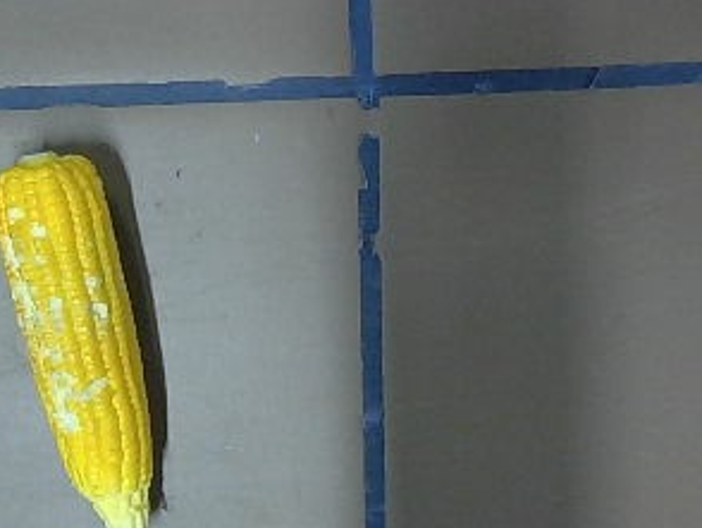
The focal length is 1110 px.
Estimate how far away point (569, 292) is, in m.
0.513
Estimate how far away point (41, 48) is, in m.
0.491
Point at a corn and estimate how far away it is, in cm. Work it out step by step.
Position in the image: (51, 213)
Edge pixels: (31, 364), (135, 338)
Apparent size = sqrt((135 - 31)^2 + (364 - 338)^2) = 107 px
Physical size ≈ 4.6 cm
Distance from the camera = focal length * physical size / apparent size = 1110 * 4.6 / 107 = 47.7 cm
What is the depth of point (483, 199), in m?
0.505
